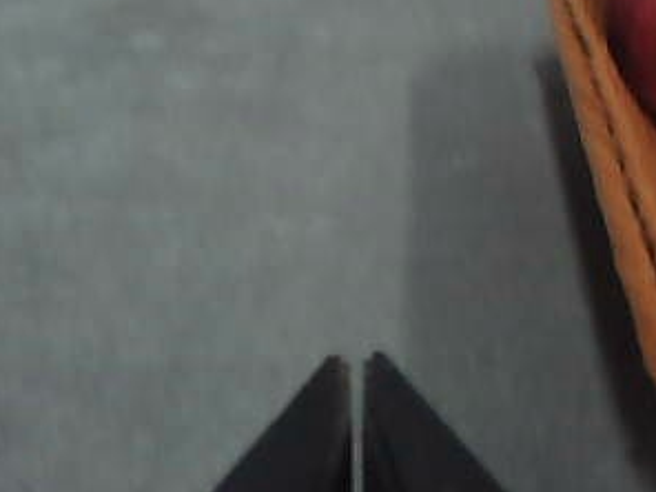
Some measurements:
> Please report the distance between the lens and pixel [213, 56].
I'd say 52.1 cm.
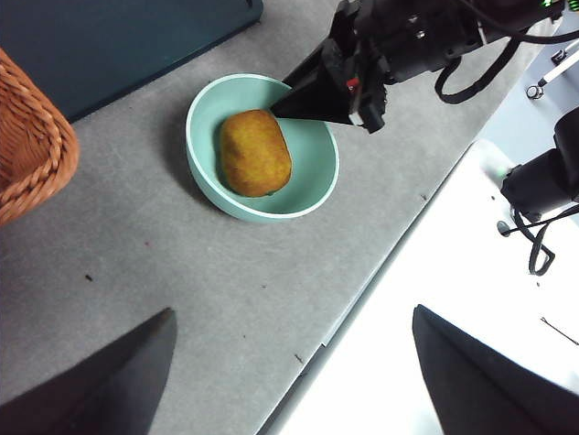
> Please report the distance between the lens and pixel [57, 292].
I'd say 26.6 cm.
